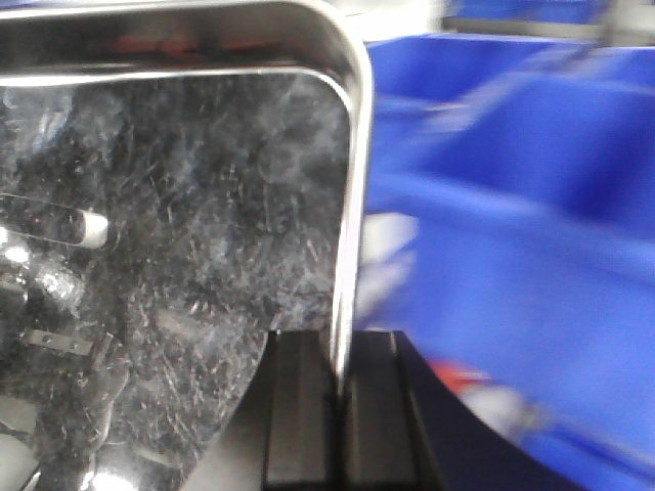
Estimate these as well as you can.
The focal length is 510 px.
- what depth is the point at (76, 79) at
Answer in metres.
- 0.189 metres.
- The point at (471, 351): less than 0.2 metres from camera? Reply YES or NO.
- NO.
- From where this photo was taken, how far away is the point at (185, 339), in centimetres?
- 17.8 centimetres.
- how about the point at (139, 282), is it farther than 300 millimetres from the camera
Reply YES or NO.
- NO.
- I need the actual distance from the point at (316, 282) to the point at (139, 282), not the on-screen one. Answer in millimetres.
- 63 millimetres.
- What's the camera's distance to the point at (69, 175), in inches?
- 7.6 inches.
